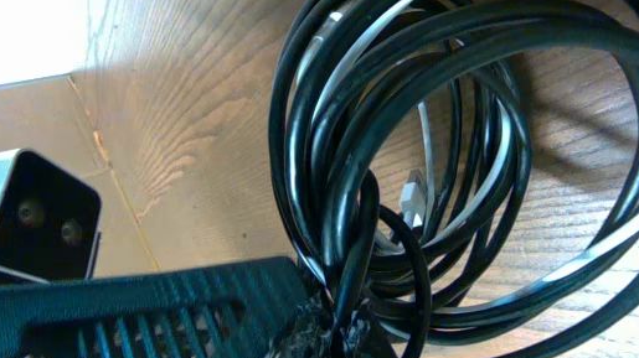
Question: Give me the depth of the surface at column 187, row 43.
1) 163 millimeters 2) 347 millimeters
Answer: 2) 347 millimeters

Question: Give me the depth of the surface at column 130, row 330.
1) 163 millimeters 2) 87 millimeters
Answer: 2) 87 millimeters

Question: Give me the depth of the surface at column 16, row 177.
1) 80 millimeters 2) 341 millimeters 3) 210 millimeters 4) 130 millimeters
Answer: 4) 130 millimeters

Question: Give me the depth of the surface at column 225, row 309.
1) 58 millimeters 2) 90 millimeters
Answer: 2) 90 millimeters

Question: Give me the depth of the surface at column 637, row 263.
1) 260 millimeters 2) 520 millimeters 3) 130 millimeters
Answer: 3) 130 millimeters

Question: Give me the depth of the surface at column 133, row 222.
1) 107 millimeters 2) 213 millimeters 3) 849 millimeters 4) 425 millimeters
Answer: 3) 849 millimeters

